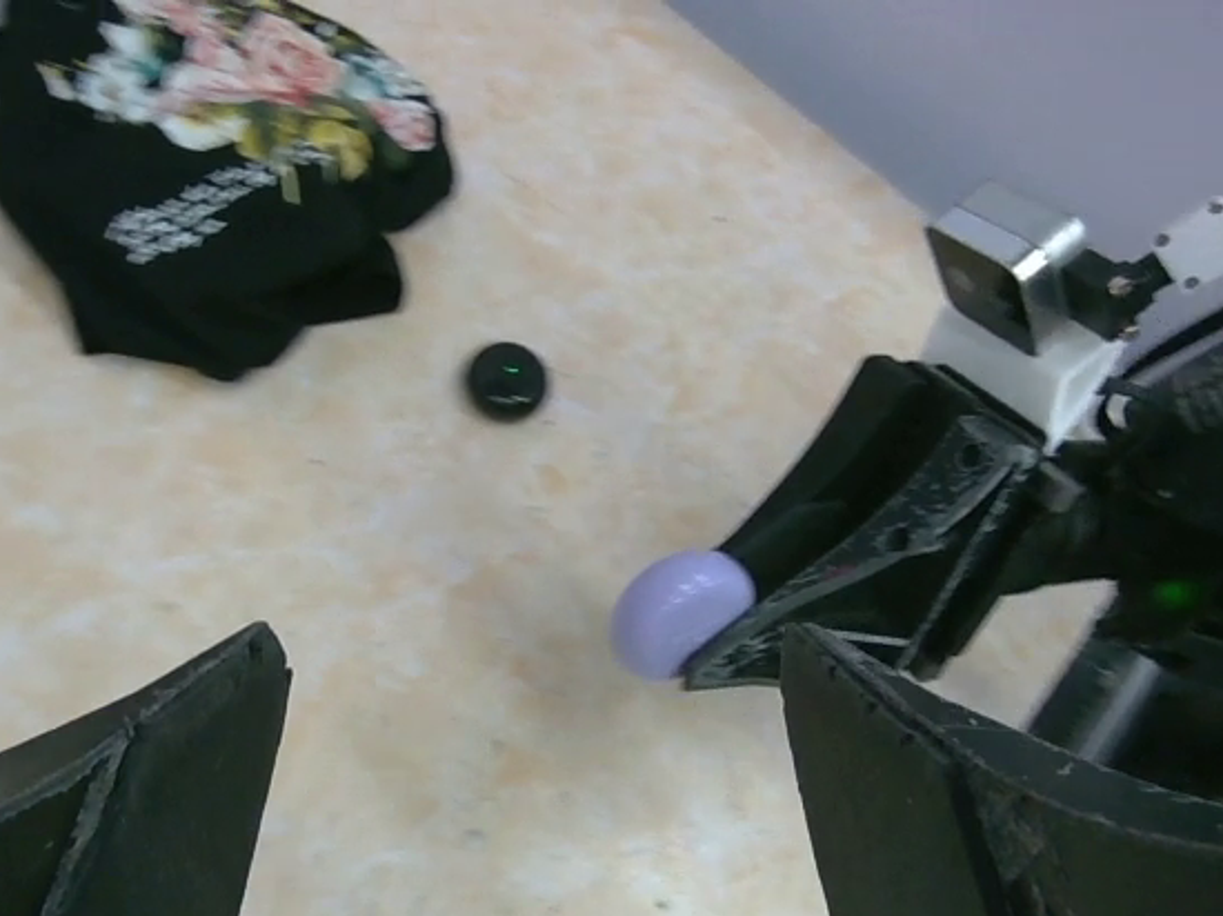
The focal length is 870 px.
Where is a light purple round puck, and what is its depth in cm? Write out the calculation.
Pixel: (688, 594)
Opposite edges: (620, 660), (729, 558)
Apparent span = √((729 - 620)² + (660 - 558)²) = 149 px
True span ≈ 4.8 cm
Distance from the camera = focal length · true span / apparent span = 870 · 4.8 / 149 = 28.0 cm
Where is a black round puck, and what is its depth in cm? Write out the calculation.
Pixel: (505, 379)
Opposite edges: (506, 343), (506, 421)
Apparent span = 421 - 343 = 78 px
True span ≈ 4.5 cm
Distance from the camera = focal length · true span / apparent span = 870 · 4.5 / 78 = 50.2 cm
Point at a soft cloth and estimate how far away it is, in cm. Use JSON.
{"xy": [210, 165], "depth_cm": 44.0}
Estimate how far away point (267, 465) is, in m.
0.447
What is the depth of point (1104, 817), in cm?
6.9
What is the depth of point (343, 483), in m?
0.452
